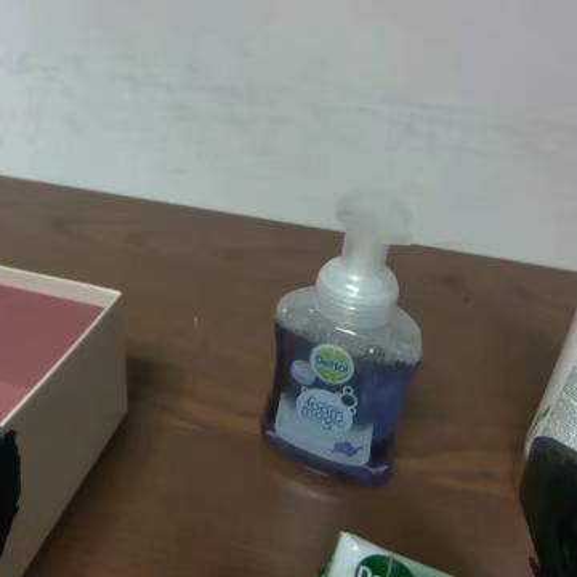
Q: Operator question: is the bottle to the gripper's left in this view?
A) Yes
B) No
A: B
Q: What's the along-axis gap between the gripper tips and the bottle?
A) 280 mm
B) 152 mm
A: B
